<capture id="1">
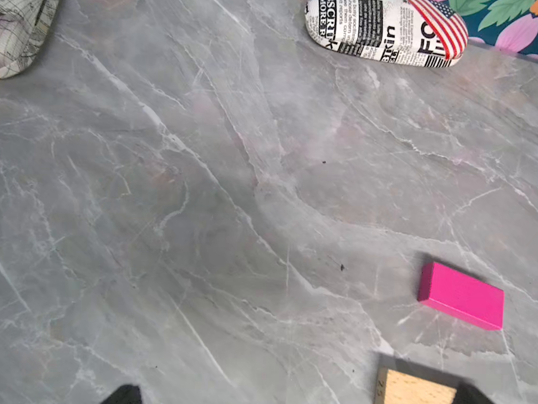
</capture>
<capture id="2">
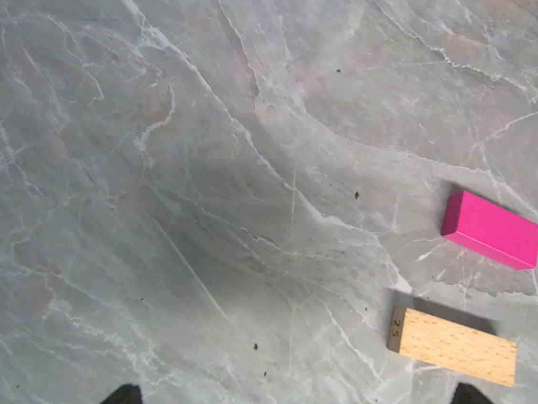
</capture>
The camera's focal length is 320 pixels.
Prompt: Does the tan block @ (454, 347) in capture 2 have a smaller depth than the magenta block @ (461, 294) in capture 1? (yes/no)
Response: yes

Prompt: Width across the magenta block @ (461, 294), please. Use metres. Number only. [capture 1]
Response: 0.031

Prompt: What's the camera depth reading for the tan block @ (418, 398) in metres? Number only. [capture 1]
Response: 0.205

